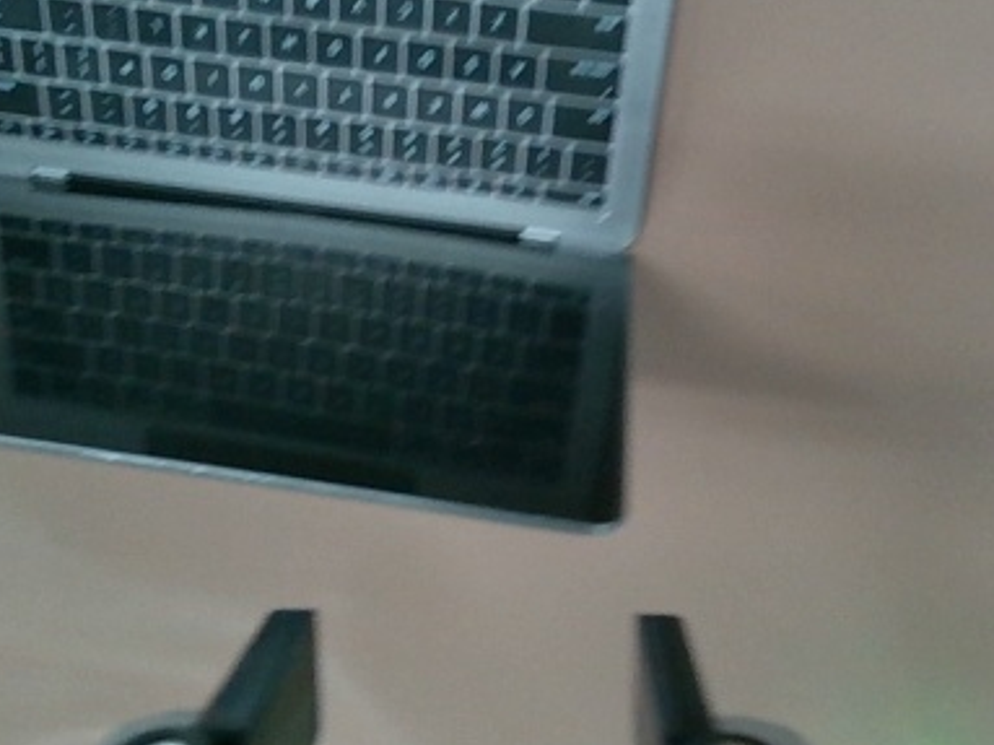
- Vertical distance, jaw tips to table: 11.5 inches
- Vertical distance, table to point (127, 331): 5.3 inches
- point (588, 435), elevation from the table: 6.4 inches
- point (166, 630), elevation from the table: 0.0 inches
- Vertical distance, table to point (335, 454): 7.5 inches
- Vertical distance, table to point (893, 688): 0.0 inches
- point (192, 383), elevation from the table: 6.4 inches
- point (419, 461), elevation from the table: 7.4 inches
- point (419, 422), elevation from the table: 6.6 inches
